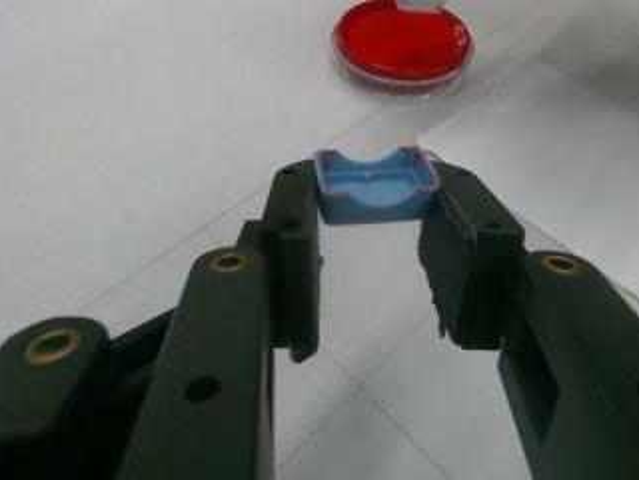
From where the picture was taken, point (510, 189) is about 0.197m away.
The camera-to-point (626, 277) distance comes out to 0.171m.
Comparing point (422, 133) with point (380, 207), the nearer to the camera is point (380, 207).
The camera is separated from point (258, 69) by 0.247m.
